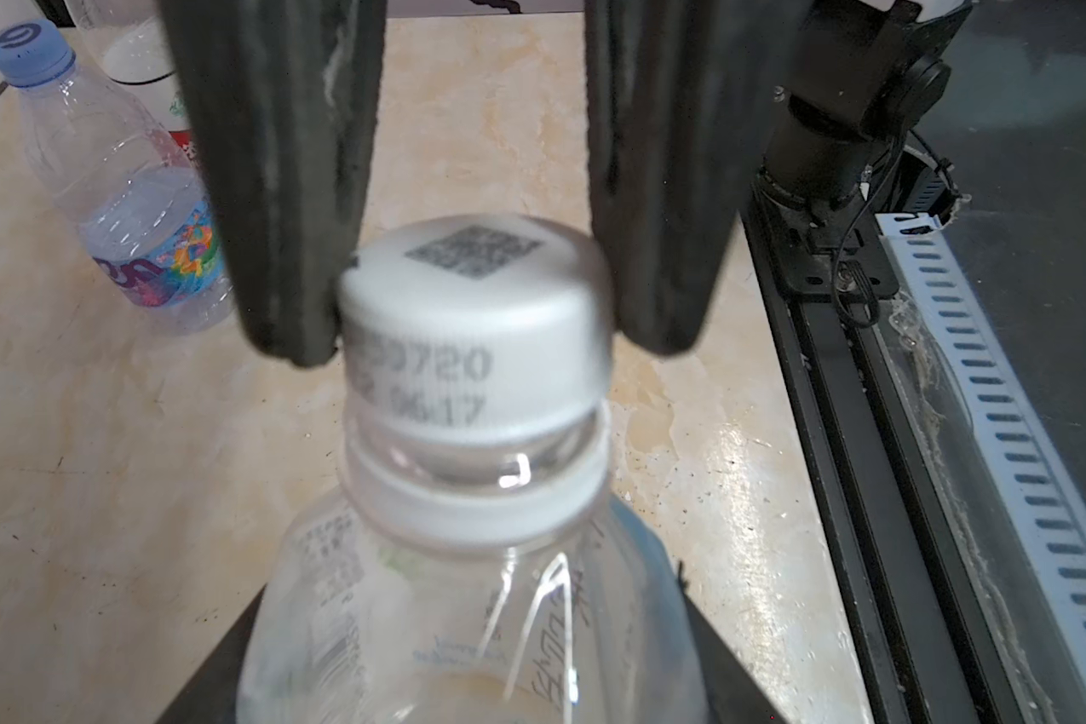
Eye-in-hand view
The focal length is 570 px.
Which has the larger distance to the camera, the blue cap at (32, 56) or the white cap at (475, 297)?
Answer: the blue cap
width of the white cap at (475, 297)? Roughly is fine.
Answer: 29 millimetres
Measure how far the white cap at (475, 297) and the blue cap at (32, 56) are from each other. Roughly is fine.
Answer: 306 millimetres
